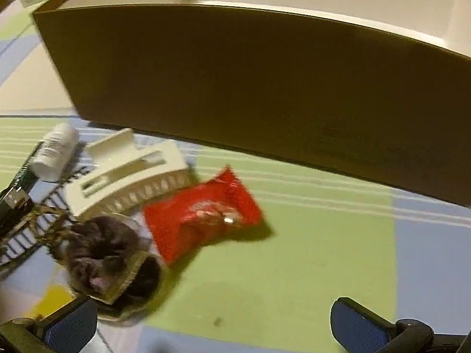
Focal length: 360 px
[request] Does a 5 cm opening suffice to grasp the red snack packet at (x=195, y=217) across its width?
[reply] Yes.
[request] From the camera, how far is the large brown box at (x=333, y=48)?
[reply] I'd say 16.6 cm.
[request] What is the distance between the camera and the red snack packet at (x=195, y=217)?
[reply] Approximately 21.6 cm.
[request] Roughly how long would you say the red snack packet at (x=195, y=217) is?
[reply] I'd say 6.6 cm.
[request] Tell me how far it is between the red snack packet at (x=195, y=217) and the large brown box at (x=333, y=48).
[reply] Looks like 12.5 cm.
